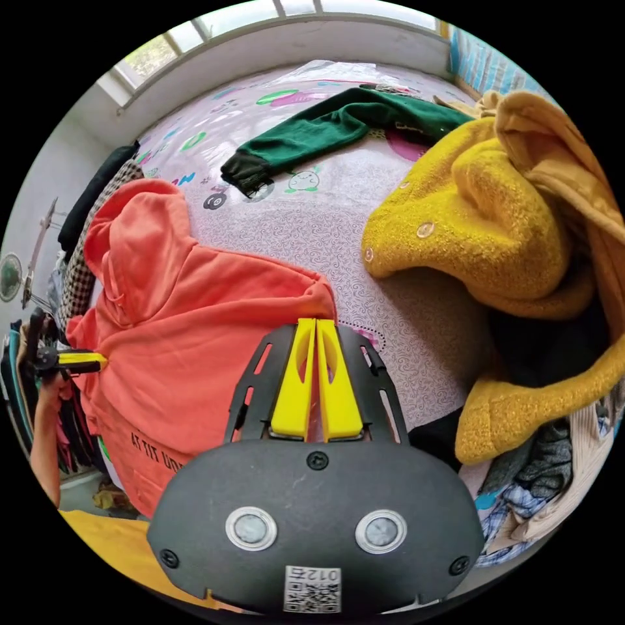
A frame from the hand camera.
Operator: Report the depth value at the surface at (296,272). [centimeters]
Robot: 17.5 centimeters
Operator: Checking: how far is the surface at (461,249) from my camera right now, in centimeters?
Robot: 7.8 centimeters
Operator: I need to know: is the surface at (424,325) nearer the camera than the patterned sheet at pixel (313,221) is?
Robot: yep
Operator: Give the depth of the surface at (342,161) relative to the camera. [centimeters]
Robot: 20.4 centimeters
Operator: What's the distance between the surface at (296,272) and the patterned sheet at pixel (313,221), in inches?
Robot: 2.8 inches
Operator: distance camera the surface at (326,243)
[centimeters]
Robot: 19.0 centimeters
